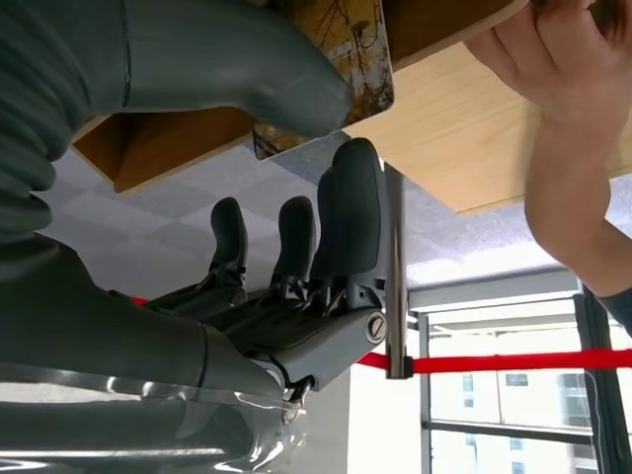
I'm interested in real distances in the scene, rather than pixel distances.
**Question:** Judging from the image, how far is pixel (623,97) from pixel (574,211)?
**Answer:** 161 millimetres

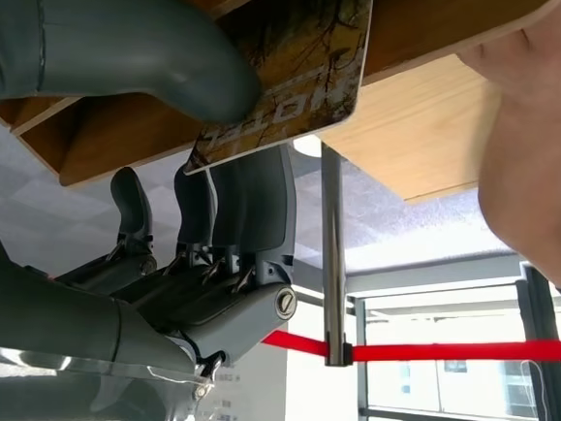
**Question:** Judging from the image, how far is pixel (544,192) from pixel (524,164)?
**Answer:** 47 millimetres

